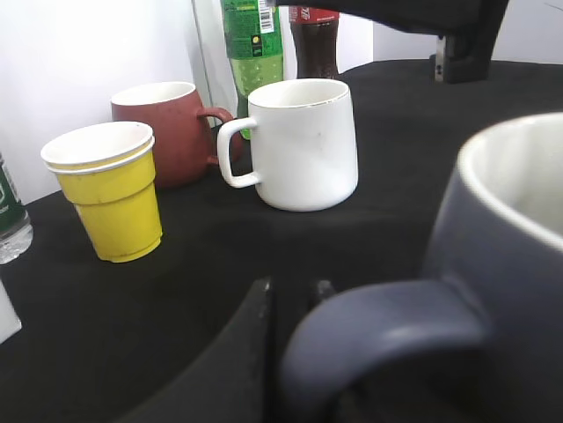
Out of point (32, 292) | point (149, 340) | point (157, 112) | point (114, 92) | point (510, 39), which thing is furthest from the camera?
point (510, 39)

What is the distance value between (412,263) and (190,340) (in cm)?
14.0

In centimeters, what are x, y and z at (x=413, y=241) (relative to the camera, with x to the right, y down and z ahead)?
(8.8, 2.9, 29.0)

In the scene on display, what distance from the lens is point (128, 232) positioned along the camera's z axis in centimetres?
29.8

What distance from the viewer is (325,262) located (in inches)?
11.02

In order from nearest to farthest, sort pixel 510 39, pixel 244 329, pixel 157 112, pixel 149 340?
pixel 244 329
pixel 149 340
pixel 157 112
pixel 510 39

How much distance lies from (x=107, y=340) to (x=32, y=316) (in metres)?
0.06

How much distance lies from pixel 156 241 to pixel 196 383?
26.3 centimetres

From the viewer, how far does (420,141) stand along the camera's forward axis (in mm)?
440

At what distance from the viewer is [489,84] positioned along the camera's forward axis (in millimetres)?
589

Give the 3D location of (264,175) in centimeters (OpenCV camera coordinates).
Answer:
(-1.4, -1.7, 34.6)

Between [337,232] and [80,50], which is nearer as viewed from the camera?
[337,232]

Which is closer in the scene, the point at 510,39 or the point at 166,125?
the point at 166,125

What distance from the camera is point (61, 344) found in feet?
0.79

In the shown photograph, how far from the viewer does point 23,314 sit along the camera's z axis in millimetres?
266

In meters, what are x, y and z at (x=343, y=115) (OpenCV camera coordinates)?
(0.047, -0.062, 0.331)

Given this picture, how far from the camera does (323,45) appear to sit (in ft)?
1.79

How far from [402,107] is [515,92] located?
13.9cm

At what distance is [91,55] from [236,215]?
24.0 cm

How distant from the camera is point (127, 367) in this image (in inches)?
8.66

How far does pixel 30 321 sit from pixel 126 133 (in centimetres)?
13.8

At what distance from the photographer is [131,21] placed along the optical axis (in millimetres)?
466
